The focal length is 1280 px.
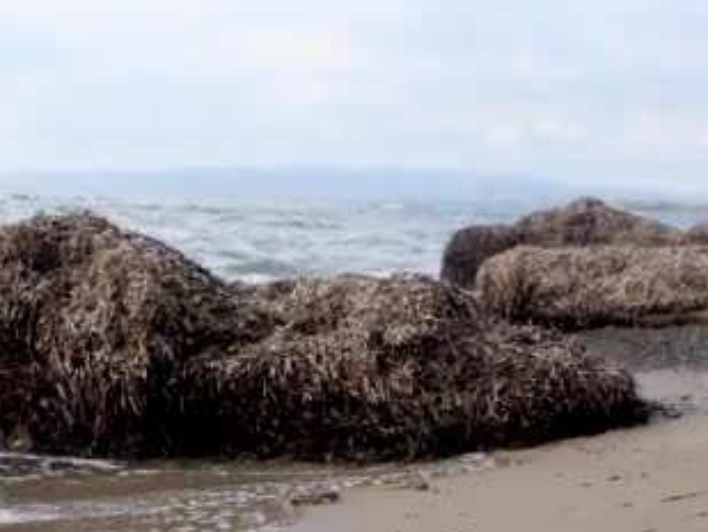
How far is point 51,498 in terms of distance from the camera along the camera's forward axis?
22.0 ft

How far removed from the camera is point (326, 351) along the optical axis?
7822 millimetres

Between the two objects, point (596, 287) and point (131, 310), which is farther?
point (596, 287)

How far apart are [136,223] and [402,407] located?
3918 cm

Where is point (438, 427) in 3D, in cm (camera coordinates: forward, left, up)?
(737, -49, -94)

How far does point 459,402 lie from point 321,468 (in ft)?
2.95

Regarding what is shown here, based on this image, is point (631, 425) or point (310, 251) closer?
point (631, 425)

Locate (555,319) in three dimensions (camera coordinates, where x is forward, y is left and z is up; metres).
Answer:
(14.54, -2.32, -0.62)

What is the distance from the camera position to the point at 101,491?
6845 mm

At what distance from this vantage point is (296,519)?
586 centimetres

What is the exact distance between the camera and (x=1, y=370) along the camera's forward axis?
28.2 ft

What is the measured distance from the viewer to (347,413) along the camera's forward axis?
7540mm

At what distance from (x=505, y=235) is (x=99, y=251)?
14.3 m

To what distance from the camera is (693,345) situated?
11897 millimetres

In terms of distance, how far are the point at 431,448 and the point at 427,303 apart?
1.19 m

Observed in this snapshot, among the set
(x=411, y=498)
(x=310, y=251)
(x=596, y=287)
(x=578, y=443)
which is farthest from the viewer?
(x=310, y=251)

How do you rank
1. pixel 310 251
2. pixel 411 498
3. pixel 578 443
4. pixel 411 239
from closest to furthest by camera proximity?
pixel 411 498, pixel 578 443, pixel 310 251, pixel 411 239

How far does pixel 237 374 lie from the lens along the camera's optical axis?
25.6ft

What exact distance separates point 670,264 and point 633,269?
500 mm

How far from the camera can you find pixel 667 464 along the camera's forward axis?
625 centimetres

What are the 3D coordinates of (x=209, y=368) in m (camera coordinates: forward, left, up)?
(7.90, 0.87, -0.62)

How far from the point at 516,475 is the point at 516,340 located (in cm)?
194
